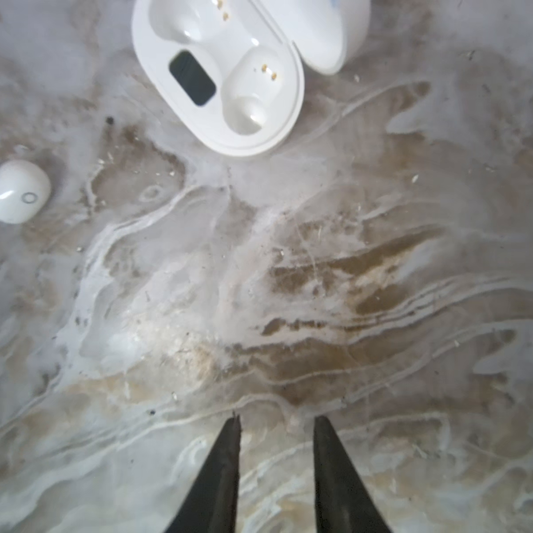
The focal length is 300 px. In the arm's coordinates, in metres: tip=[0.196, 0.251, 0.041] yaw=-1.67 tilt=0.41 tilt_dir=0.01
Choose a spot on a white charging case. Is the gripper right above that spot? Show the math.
White charging case: pixel (220, 52)
Spot straight below the gripper: (276, 394)
Offset right in the image ≈ -0.016 m
Offset up in the image ≈ 0.111 m
Image right, in the arm's axes = (cos(yaw), sin(yaw)) = (cos(-1.67), sin(-1.67)) = (-0.099, -0.995)
Image up, in the arm's axes = (-sin(yaw), cos(yaw)) = (0.995, -0.099)
Move = offset right × image right + offset up × image up = -0.016 × (-0.099, -0.995) + 0.111 × (0.995, -0.099) = (0.112, 0.005) m
Goal = tip + move = (0.196, 0.251) + (0.112, 0.005) = (0.308, 0.256) m
Distance to move = √(0.112² + 0.005²) = 0.112 m
Lined up (within 0.02 m)? 0.112 ≥ 0.02, so no
